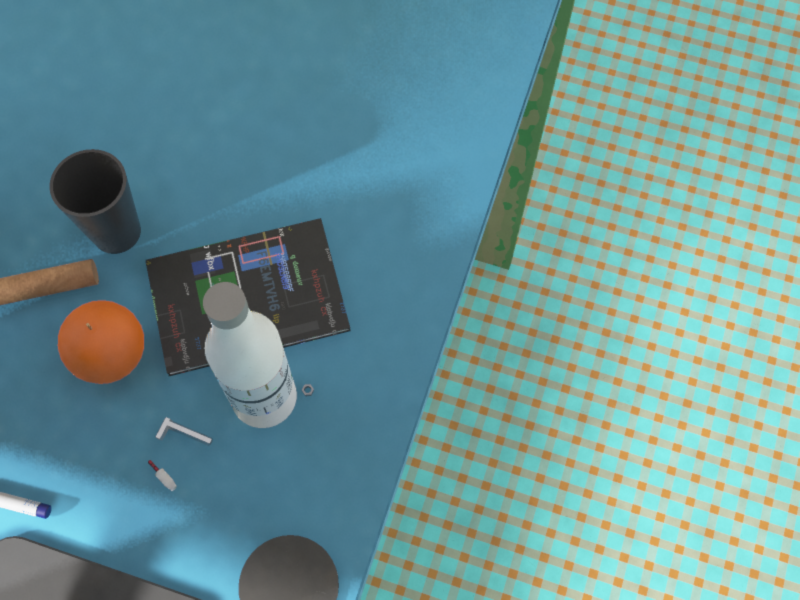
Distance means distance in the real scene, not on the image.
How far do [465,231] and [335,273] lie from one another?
0.135 meters

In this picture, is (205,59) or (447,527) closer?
(205,59)

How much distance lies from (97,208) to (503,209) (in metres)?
0.866

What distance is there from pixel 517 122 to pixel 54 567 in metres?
0.610

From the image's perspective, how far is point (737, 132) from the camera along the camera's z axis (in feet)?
6.712

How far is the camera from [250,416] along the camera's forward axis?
90.3 cm

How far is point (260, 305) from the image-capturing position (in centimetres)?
97.2

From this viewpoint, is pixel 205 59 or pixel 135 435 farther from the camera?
pixel 205 59

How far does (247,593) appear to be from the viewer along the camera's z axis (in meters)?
0.878

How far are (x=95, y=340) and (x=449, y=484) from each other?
992 millimetres

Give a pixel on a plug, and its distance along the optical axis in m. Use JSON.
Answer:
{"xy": [163, 477], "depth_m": 0.911}

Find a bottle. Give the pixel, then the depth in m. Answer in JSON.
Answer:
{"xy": [247, 358], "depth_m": 0.790}

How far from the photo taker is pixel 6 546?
88.7cm

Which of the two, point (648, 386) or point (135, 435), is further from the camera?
point (648, 386)

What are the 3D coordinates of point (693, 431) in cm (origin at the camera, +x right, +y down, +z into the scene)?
(51.6, 23.1, 181.6)

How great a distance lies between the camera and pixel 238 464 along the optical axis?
0.924m

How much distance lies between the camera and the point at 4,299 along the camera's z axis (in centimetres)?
96.4

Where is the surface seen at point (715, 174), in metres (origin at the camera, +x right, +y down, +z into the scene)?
(0.614, -0.244, 2.010)

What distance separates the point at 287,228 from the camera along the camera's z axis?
3.288 feet
